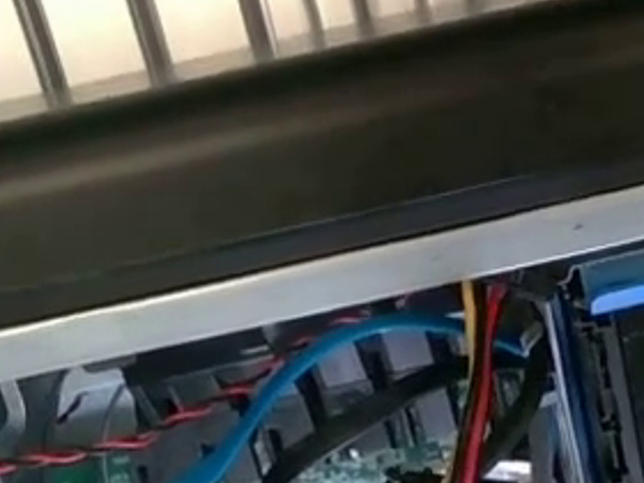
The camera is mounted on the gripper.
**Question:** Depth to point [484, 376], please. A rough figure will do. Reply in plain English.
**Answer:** Point [484, 376] is at a depth of 7 inches.

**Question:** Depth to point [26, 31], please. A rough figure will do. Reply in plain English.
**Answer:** Point [26, 31] is at a depth of 14 inches.

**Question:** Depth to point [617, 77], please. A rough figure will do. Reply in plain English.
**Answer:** Point [617, 77] is at a depth of 7 inches.

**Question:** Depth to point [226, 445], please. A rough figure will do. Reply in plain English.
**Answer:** Point [226, 445] is at a depth of 9 inches.

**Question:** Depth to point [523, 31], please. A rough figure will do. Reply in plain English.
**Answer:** Point [523, 31] is at a depth of 7 inches.

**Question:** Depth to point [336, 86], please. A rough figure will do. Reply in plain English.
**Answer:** Point [336, 86] is at a depth of 7 inches.

